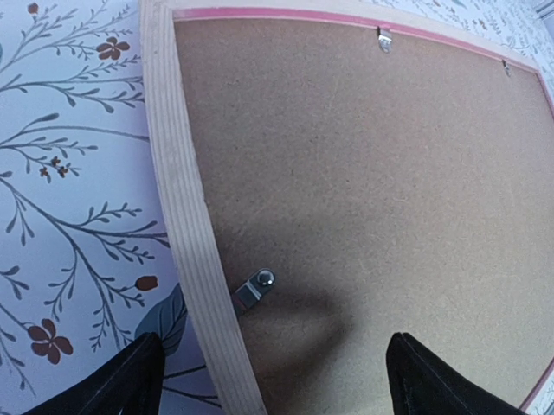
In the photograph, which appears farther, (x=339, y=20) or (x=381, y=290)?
(x=339, y=20)

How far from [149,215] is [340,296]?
85 millimetres

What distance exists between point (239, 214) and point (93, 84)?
85mm

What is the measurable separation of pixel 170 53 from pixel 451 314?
0.194 meters

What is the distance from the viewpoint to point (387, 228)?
0.436ft

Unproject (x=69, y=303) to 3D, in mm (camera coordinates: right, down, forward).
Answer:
(-77, 37, 88)

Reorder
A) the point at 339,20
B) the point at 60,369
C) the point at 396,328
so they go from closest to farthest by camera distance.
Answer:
the point at 60,369 < the point at 396,328 < the point at 339,20

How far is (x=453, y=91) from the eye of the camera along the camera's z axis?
171mm

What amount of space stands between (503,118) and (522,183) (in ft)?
0.192

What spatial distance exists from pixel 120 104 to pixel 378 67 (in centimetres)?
13.6

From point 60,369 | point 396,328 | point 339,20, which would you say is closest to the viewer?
point 60,369

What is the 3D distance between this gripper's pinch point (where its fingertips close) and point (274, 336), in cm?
1.5

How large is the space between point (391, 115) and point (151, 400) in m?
0.170

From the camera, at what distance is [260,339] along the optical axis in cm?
10.7

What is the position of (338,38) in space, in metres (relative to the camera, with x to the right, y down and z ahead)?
(0.036, -0.092, 0.145)

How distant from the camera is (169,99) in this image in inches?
4.14

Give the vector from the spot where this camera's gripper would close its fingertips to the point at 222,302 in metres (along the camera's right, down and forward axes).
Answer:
(-0.019, -0.017, 0.006)

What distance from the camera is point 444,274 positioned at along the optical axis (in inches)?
5.55

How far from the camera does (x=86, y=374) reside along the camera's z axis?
8.5 centimetres

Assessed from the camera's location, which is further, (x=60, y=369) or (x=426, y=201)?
(x=426, y=201)

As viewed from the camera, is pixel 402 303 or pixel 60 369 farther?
pixel 402 303

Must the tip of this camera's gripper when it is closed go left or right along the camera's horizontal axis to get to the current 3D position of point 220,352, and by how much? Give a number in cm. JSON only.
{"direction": "left", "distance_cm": 2.0}

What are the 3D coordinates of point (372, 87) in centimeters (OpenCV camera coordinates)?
(5.3, -6.3, 14.6)

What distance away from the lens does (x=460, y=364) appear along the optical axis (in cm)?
13.8

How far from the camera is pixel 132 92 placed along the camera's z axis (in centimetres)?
10.8

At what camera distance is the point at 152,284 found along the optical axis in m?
0.100

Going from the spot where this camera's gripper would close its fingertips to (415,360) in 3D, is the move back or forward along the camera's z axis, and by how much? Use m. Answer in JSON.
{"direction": "back", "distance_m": 0.021}
